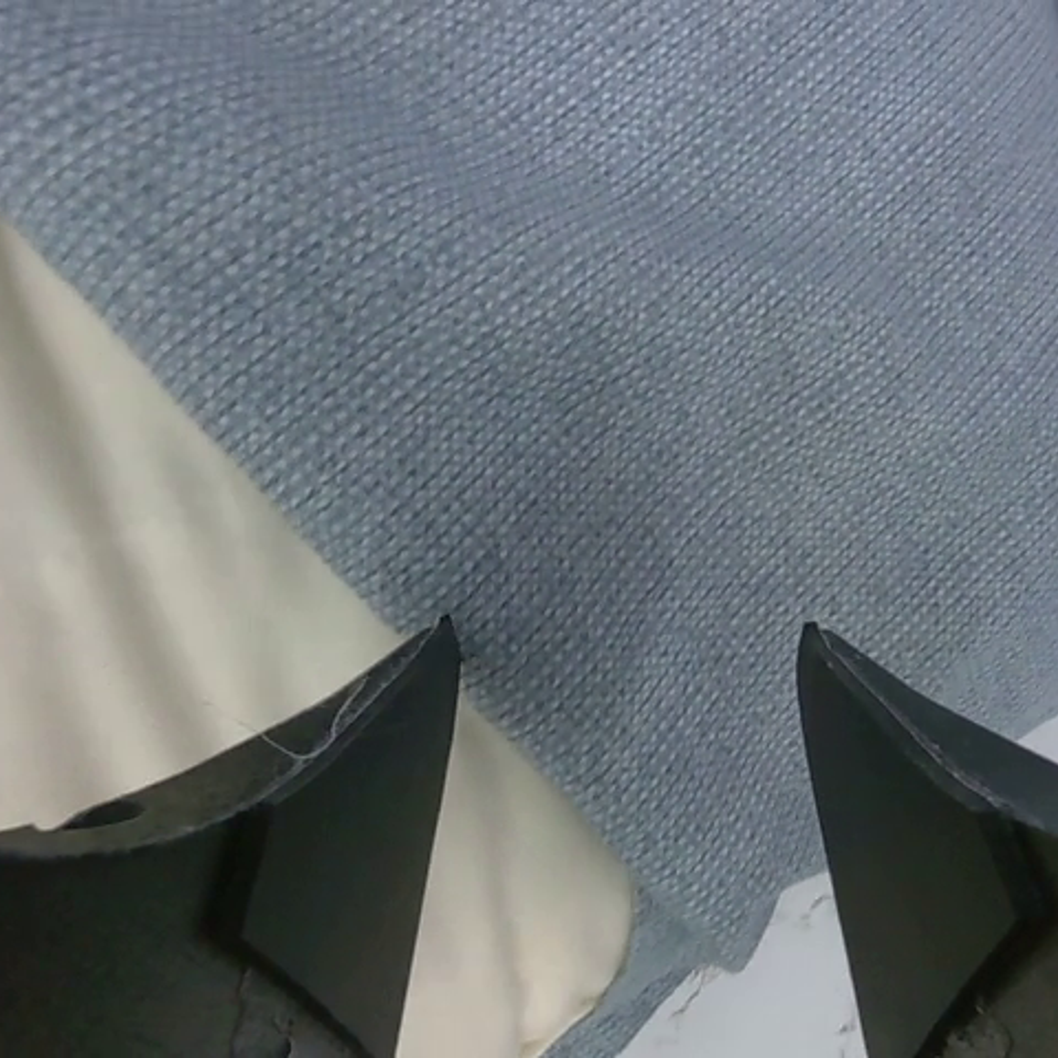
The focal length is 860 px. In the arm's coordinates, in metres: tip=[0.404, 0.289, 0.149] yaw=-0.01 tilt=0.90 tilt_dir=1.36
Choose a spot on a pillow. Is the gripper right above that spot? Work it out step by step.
Pillow: at (89, 554)
Going straight down, the gripper lands at: (602, 639)
Error right in the image: about -0.095 m
Error up in the image: about 0.017 m
Image right, in the arm's axes = (cos(yaw), sin(yaw)) = (cos(-0.01), sin(-0.01)) = (1.000, -0.010)
Image up, in the arm's axes = (-sin(yaw), cos(yaw)) = (0.010, 1.000)
Move = error right * image right + error up * image up = -0.095 * (1.000, -0.010) + 0.017 * (0.010, 1.000) = (-0.095, 0.018) m
New position = tip + move = (0.404, 0.289) + (-0.095, 0.018) = (0.309, 0.307) m
Length of the move = sqrt((-0.095)^2 + 0.018^2) = 0.097 m
Lined up (within 0.02 m)? 0.097 >= 0.02, so no
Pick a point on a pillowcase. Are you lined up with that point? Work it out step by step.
Pillowcase: at (816, 331)
Going straight down, the gripper lands at: (602, 639)
Error right in the image: about 0.051 m
Error up in the image: about 0.065 m
Image right, in the arm's axes = (cos(yaw), sin(yaw)) = (cos(-0.01), sin(-0.01)) = (1.000, -0.010)
Image up, in the arm's axes = (-sin(yaw), cos(yaw)) = (0.010, 1.000)
Move = error right * image right + error up * image up = 0.051 * (1.000, -0.010) + 0.065 * (0.010, 1.000) = (0.052, 0.064) m
New position = tip + move = (0.404, 0.289) + (0.052, 0.064) = (0.456, 0.353) m
Length of the move = sqrt(0.052^2 + 0.064^2) = 0.082 m
Lined up (within 0.02 m)? 0.082 >= 0.02, so no
